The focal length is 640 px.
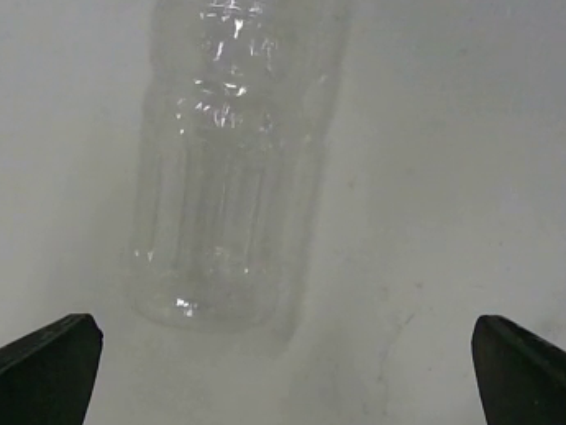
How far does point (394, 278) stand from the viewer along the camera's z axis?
0.269 metres

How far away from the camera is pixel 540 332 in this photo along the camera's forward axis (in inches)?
9.64

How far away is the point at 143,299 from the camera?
0.332 meters

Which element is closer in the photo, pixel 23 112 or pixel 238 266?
pixel 238 266

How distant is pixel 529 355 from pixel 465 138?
0.149m

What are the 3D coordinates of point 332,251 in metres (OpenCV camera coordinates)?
(0.022, 0.018, 0.281)

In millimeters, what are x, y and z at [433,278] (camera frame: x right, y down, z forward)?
(63, 27, 262)

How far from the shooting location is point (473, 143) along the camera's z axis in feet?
0.814

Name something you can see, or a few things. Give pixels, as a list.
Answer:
- plain clear bottle (233, 138)

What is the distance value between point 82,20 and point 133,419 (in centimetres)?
20.7

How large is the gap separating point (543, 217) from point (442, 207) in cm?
3.9

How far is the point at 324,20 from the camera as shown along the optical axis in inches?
10.58

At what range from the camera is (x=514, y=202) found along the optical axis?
243mm

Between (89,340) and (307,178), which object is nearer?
(89,340)

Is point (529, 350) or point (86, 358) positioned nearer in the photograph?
point (529, 350)

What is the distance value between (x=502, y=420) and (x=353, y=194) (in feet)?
0.512

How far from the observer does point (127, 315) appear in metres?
0.338

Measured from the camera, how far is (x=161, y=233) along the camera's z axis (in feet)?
1.052
